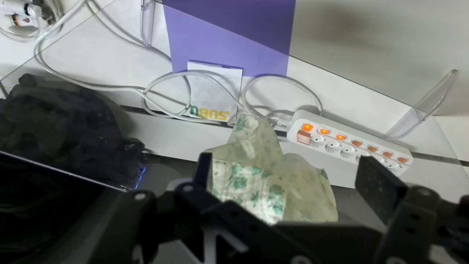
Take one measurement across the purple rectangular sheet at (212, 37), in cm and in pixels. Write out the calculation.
Physical size ~ 25.7 cm
Opposite edges: (169, 37), (290, 37)
Apparent size = 290 - 169 = 121 px
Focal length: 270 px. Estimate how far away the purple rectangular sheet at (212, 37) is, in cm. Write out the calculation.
Depth = focal length * physical size / apparent size = 270 * 25.7 / 121 = 57.3 cm
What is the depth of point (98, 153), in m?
0.719
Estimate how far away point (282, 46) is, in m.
0.554
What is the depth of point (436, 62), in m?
0.527
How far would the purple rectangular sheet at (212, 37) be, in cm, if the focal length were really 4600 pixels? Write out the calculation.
Depth = focal length * physical size / apparent size = 4600 * 25.7 / 121 = 977.0 cm
